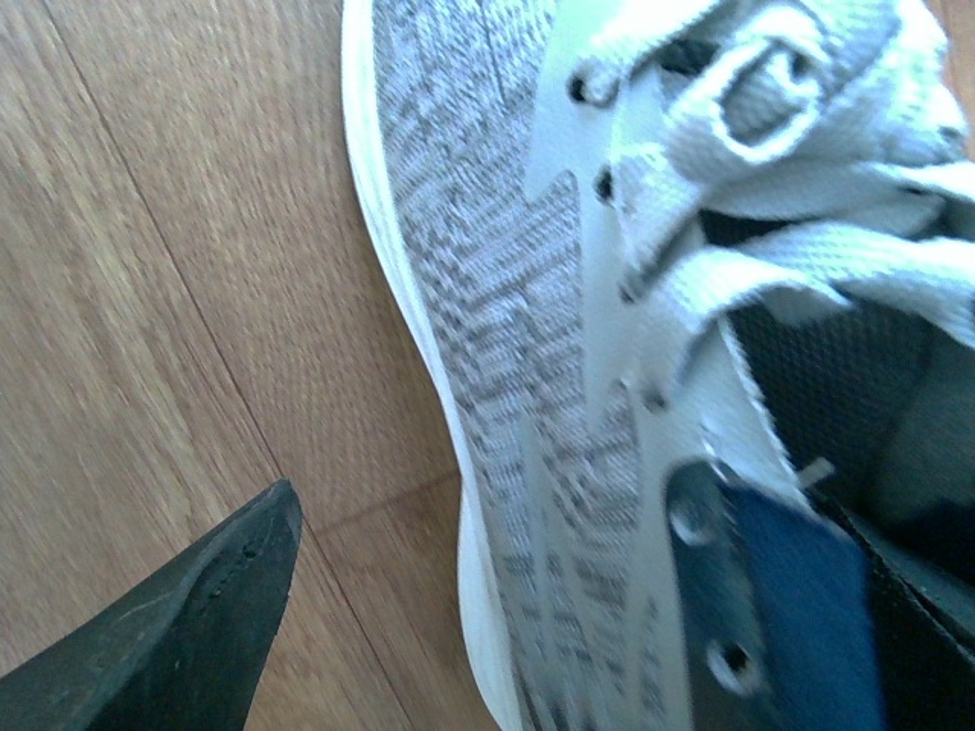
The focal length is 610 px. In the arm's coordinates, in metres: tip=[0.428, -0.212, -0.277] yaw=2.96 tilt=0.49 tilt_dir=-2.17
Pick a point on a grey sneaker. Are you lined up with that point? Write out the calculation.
Grey sneaker: pixel (503, 351)
Where the gripper would land: (540, 501)
Gap right in the image ≈ -0.007 m
Gap up in the image ≈ 0.025 m
Image right, in the arm's axes = (cos(yaw), sin(yaw)) = (cos(2.96), sin(2.96)) = (-0.984, 0.181)
Image up, in the arm's axes = (-sin(yaw), cos(yaw)) = (-0.181, -0.984)
Move = gap right * image right + gap up * image up = -0.007 * (-0.984, 0.181) + 0.025 * (-0.181, -0.984) = (0.002, -0.026) m
Target = tip + move = (0.428, -0.212) + (0.002, -0.026) = (0.430, -0.238) m
Distance to move = sqrt(0.002^2 + (-0.026)^2) = 0.026 m
Lined up (within 0.02 m)? 0.026 >= 0.02, so no
